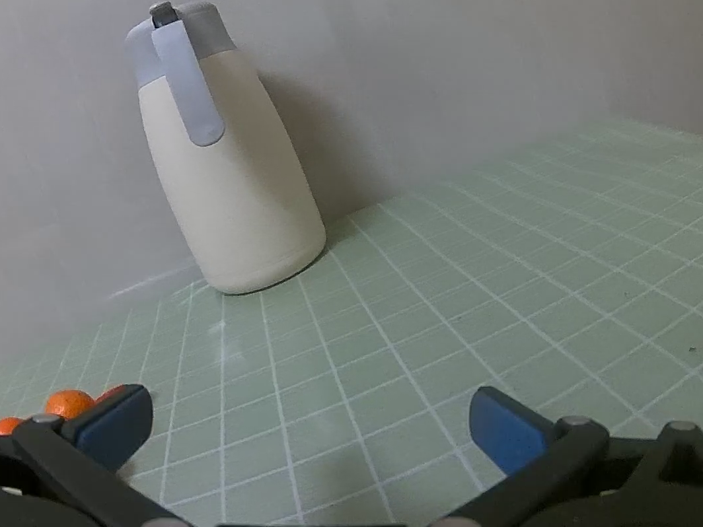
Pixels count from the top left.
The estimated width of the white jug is 5 inches.
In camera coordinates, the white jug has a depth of 16 inches.
